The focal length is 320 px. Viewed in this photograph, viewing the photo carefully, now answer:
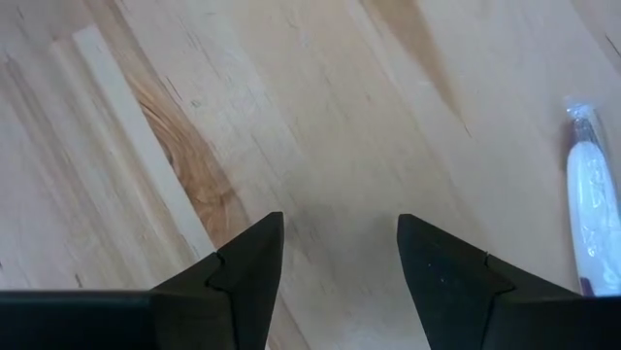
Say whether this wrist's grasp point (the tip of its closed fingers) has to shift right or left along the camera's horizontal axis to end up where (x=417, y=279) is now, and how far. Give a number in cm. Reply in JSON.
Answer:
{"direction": "right", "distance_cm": 2.0}

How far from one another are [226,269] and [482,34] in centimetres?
14.0

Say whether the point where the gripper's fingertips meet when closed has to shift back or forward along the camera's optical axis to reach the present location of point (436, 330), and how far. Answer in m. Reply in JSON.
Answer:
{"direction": "back", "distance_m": 0.029}

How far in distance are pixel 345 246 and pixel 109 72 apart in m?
0.112

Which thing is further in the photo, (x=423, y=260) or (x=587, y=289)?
(x=587, y=289)

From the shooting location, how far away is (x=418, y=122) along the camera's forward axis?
0.414ft

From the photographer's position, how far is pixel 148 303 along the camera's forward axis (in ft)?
0.114

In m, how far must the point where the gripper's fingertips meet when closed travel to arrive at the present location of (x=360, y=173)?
0.026

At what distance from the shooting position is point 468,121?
0.128m

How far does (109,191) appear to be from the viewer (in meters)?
0.114

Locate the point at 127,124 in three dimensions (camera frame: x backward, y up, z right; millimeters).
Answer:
(-117, 20, -70)

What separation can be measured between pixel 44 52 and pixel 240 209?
0.096 m

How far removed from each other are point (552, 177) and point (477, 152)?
33 millimetres

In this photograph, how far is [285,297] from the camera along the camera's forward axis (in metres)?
0.114

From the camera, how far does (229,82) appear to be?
0.402ft

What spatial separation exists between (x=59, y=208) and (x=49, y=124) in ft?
0.103

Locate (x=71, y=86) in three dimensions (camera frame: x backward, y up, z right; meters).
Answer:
(-0.118, 0.035, -0.091)

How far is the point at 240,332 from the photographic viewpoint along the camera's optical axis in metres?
0.063

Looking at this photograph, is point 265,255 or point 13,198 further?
point 13,198

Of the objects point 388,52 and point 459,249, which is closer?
point 459,249

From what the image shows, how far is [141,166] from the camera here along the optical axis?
0.380ft

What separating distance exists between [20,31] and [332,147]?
4.98 inches

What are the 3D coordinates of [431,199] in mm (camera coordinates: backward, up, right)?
(-122, -8, 46)

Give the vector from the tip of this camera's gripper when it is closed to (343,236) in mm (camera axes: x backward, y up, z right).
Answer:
(-9, -3, 2)

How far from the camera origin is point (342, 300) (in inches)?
4.52
